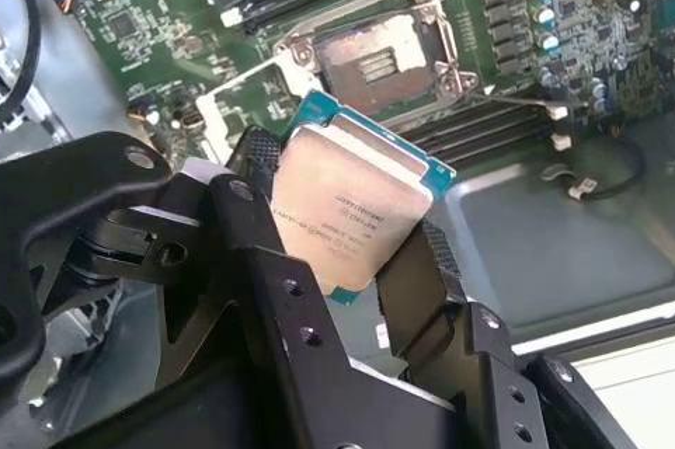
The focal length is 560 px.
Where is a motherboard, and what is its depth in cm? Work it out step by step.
Pixel: (410, 3)
Edges: (83, 26), (653, 26)
Span in the image = 653 - 83 = 570 px
Physical span: about 31.1 cm
Depth = focal length * physical span / span in the image = 560 * 31.1 / 570 = 30.6 cm
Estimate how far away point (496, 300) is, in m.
0.272
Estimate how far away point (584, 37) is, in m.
0.304
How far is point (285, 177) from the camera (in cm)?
13.9
